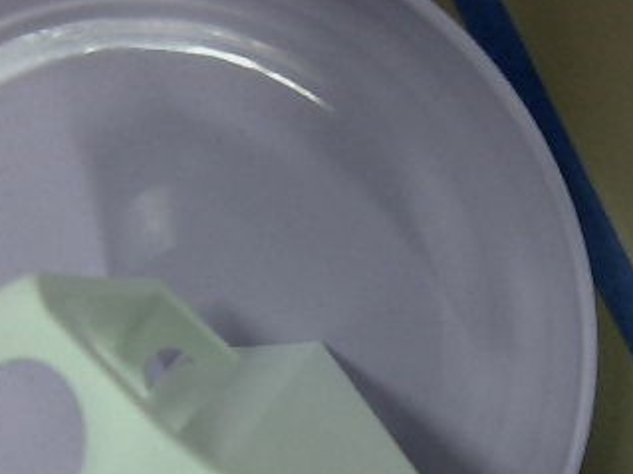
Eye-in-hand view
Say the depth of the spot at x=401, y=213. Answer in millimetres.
212 mm
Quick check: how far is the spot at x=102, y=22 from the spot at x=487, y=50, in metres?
0.086 m
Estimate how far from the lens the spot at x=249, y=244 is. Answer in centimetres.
21.6 cm
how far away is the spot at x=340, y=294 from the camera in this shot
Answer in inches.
8.6 in
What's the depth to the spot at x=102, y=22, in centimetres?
20.3 cm
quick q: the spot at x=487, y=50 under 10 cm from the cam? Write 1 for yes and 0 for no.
0
